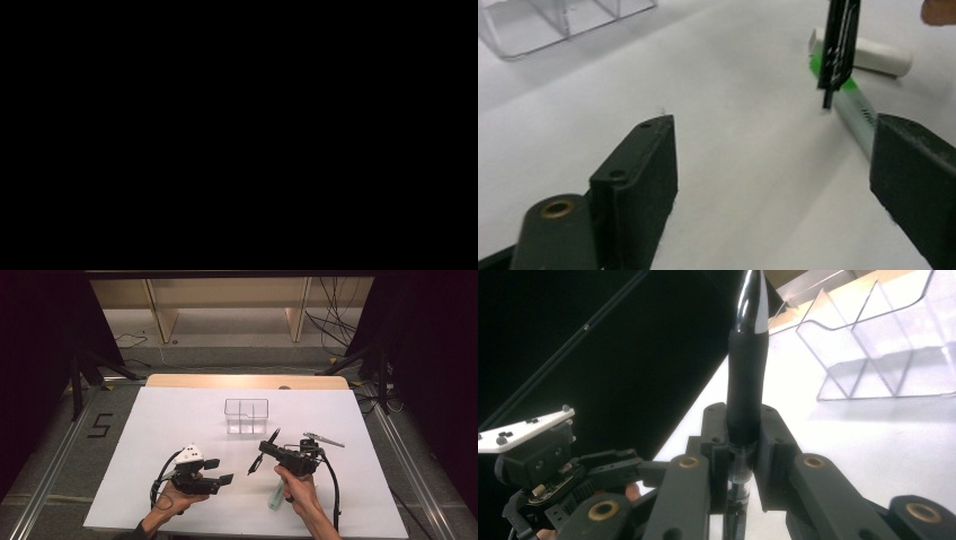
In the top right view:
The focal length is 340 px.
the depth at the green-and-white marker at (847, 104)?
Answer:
About 9.7 in.
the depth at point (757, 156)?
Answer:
About 8.6 in.
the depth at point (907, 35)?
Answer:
About 13.8 in.
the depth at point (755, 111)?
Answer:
About 9.5 in.
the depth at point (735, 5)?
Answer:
About 12.4 in.
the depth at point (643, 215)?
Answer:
About 3.0 in.
